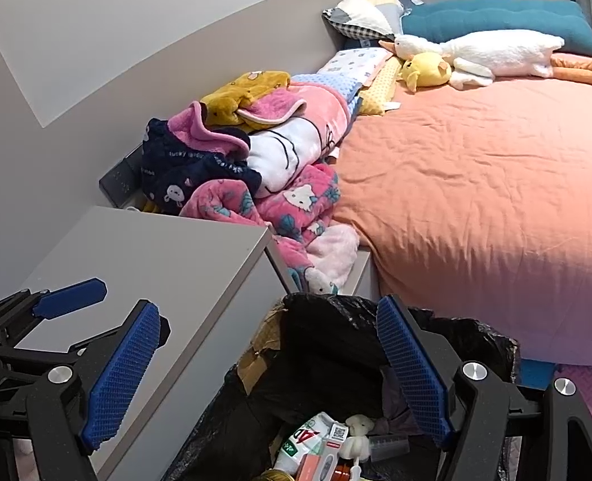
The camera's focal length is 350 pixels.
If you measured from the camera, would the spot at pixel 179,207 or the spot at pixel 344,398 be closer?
spot at pixel 344,398

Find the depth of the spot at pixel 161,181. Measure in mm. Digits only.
693

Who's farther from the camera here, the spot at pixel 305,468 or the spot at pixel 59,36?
spot at pixel 59,36

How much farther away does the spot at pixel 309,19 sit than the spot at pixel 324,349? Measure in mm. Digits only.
860

